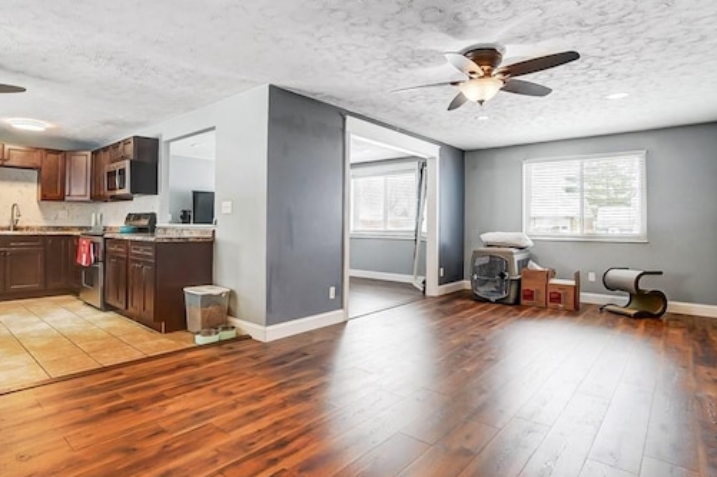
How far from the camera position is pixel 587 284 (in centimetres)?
646

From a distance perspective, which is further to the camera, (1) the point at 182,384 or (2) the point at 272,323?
(2) the point at 272,323

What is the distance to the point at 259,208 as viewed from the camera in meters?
3.95

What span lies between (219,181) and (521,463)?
372 cm

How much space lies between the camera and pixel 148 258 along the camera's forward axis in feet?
13.4

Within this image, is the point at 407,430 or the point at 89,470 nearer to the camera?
the point at 89,470

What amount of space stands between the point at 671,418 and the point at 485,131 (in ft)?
13.8

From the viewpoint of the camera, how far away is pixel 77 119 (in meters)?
5.05

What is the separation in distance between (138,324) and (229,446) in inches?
112

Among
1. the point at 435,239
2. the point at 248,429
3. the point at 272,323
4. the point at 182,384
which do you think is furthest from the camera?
the point at 435,239

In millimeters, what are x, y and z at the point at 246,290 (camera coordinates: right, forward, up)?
(-1143, 4066, -515)

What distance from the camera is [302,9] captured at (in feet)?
8.14

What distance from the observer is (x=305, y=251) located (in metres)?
4.29

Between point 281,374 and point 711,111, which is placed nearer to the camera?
point 281,374

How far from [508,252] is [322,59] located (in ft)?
13.7

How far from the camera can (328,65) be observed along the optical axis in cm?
340

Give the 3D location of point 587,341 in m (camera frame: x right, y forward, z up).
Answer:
(2.19, 4.23, -0.99)

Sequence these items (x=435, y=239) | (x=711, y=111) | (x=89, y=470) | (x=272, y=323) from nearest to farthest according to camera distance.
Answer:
1. (x=89, y=470)
2. (x=272, y=323)
3. (x=711, y=111)
4. (x=435, y=239)

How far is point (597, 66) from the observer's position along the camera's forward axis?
356 centimetres

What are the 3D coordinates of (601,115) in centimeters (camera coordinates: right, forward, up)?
(289, 514, 149)

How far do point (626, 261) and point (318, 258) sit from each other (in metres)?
4.54

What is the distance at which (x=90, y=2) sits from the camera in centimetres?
230

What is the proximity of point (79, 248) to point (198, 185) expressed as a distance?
2247 mm
